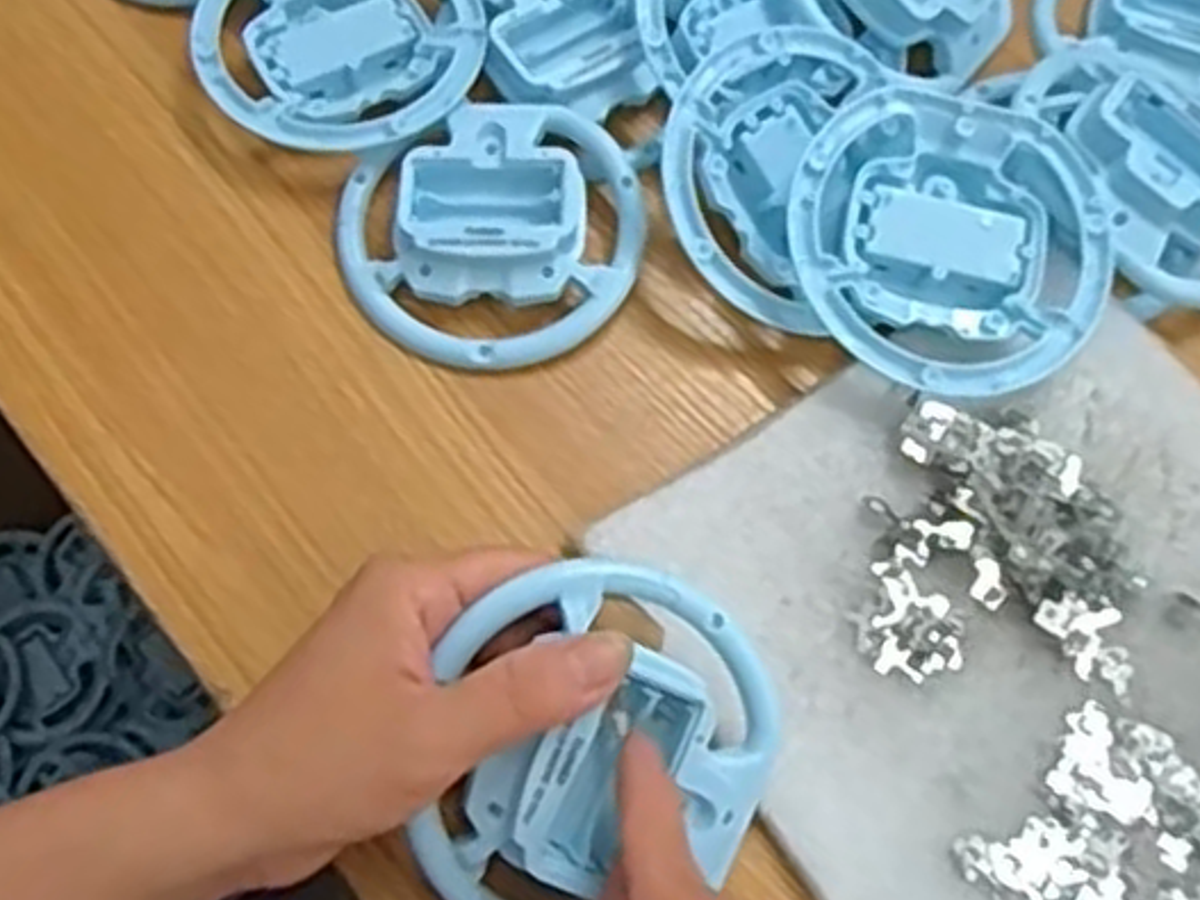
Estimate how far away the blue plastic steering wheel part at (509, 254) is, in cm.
46.5
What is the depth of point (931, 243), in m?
0.44
